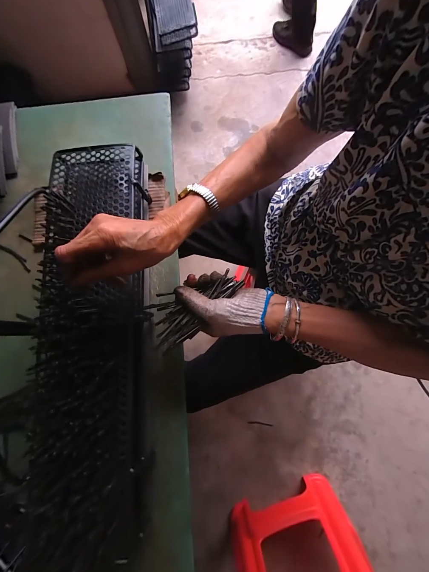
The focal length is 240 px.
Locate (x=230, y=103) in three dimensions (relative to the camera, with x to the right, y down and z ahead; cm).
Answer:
(8.4, -97.4, 127.4)

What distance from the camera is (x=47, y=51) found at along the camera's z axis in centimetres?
113.2

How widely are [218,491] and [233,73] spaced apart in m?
1.94

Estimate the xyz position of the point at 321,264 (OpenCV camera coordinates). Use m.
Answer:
(0.164, -0.032, 0.363)

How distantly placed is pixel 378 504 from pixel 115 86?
7.910 ft

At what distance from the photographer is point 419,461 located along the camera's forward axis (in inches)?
35.66

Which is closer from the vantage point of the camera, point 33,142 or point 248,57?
point 33,142

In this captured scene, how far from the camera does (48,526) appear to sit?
294 mm

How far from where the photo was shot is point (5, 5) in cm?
92.8

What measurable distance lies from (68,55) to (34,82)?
0.22 meters

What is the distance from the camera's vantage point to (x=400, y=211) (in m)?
0.21

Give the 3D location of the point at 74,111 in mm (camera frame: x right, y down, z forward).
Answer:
(-314, -392, 540)

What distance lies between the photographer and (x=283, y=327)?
0.29m

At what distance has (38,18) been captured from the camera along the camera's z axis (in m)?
1.01

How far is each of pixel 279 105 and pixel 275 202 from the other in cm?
108.7

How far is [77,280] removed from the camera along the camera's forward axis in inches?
10.40

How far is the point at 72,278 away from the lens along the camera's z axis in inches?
10.30

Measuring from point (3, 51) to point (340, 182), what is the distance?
1591 mm

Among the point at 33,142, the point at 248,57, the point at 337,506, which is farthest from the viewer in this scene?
the point at 248,57

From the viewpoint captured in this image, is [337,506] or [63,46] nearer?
[337,506]

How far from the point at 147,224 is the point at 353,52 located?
0.808ft

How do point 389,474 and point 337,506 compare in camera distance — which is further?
point 389,474

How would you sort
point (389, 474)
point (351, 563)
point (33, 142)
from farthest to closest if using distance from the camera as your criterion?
point (389, 474), point (351, 563), point (33, 142)
